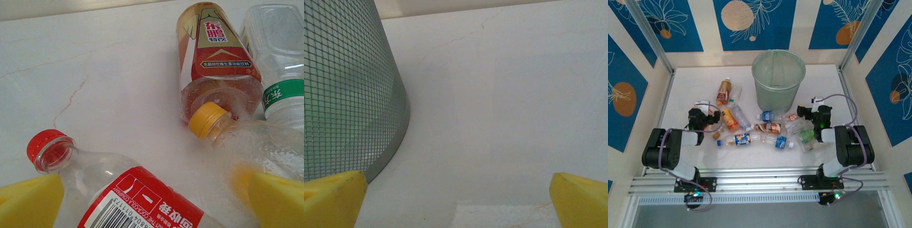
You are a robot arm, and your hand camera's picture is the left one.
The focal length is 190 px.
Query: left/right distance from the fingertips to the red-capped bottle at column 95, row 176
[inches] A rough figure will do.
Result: I'd say 2 inches left.
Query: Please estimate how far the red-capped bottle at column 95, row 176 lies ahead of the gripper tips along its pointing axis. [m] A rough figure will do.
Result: About 0.04 metres along the axis.
